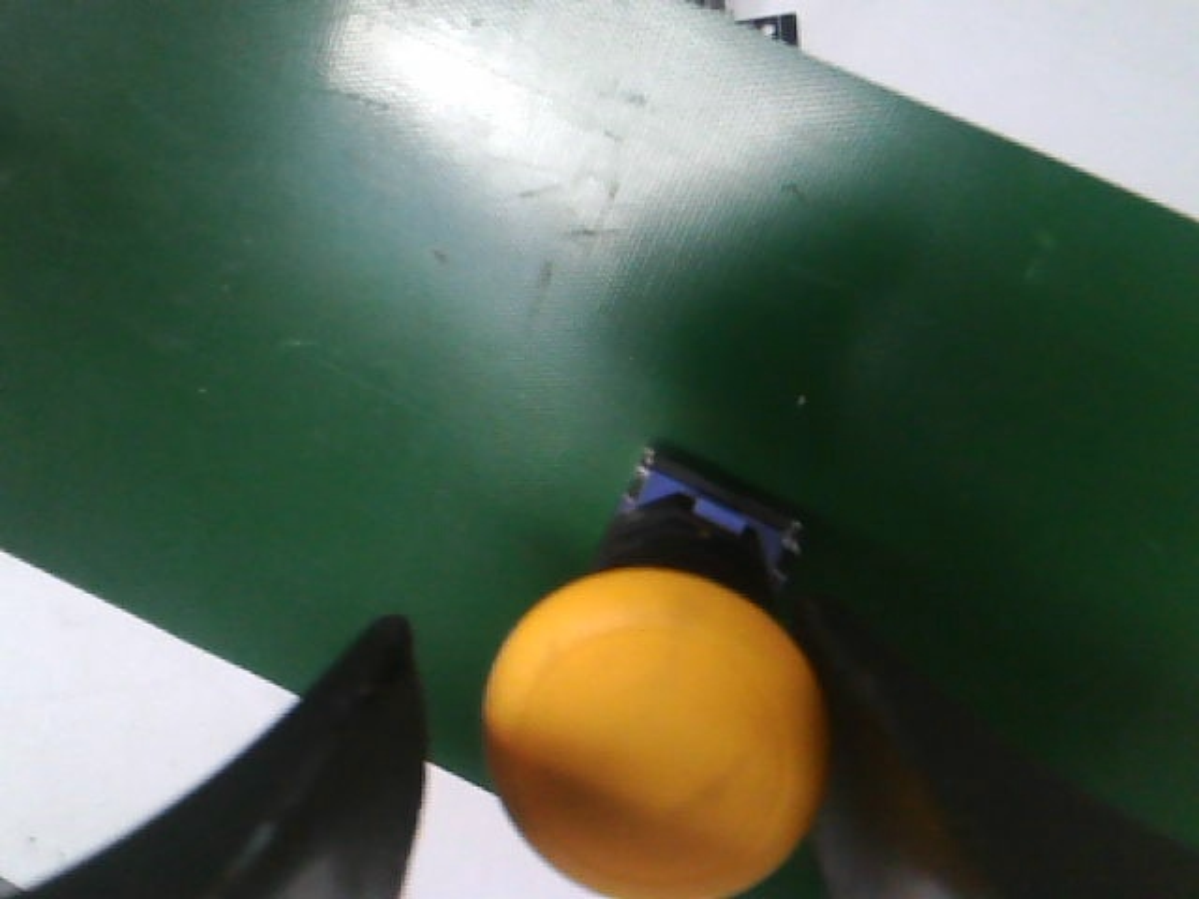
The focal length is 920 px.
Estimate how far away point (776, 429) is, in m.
0.165
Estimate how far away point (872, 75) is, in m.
0.219
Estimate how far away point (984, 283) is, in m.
0.157
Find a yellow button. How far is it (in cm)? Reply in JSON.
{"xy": [656, 727], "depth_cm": 9.0}
